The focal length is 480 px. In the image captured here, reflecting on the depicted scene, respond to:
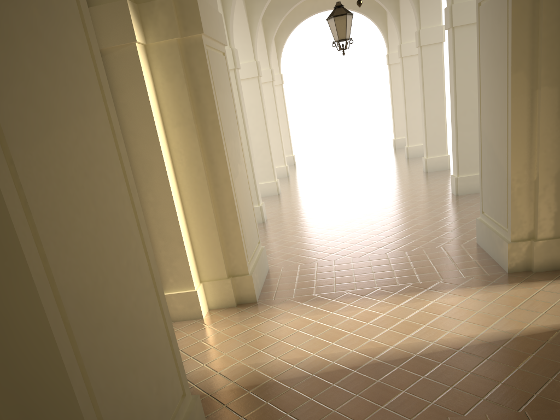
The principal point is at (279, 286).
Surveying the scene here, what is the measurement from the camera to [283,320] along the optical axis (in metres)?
6.29

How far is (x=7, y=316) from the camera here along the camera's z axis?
7.55 ft

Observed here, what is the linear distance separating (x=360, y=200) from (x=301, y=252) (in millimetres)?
4250

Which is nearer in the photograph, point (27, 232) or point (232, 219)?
point (27, 232)

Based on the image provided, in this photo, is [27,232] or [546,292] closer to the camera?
[27,232]

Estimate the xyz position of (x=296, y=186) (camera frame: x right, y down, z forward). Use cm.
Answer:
(57, -341, 1640)

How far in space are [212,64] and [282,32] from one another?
54.5 feet

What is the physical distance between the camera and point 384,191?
43.3 feet

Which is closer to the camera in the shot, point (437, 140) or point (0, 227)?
point (0, 227)

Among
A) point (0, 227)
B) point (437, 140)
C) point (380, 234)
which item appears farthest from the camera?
point (437, 140)

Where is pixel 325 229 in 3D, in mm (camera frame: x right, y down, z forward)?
(971, -1215, 10305)

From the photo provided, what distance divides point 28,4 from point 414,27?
17315mm

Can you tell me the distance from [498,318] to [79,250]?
4531 mm

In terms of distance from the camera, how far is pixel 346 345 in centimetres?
536

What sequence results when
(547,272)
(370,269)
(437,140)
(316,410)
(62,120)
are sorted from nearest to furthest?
(62,120)
(316,410)
(547,272)
(370,269)
(437,140)

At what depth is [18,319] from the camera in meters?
2.30

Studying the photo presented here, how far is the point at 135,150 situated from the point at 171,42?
1.37 meters

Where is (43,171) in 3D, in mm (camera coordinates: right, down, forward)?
(-1179, -570, 2387)

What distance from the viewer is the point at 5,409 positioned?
251 cm

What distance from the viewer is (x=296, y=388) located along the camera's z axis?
472 centimetres

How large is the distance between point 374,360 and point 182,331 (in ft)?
8.99

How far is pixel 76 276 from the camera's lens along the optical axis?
8.41ft

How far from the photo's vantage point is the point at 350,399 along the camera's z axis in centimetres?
439
